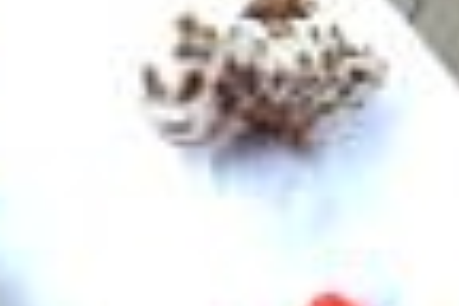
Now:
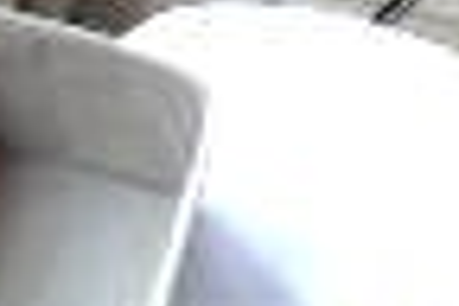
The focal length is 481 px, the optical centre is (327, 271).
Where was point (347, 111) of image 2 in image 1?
out of view
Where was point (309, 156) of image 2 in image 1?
out of view
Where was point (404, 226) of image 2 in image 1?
out of view
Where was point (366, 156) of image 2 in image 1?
out of view
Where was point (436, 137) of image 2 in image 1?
out of view
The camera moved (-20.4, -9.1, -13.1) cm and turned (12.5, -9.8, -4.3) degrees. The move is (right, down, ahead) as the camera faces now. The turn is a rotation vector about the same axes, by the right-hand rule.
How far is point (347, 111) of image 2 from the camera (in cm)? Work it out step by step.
Match in image 1: out of view, so can't triangulate
Estimated depth ≈ 45.1 cm
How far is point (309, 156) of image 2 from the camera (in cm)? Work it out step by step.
Match in image 1: out of view, so can't triangulate
Estimated depth ≈ 43.1 cm
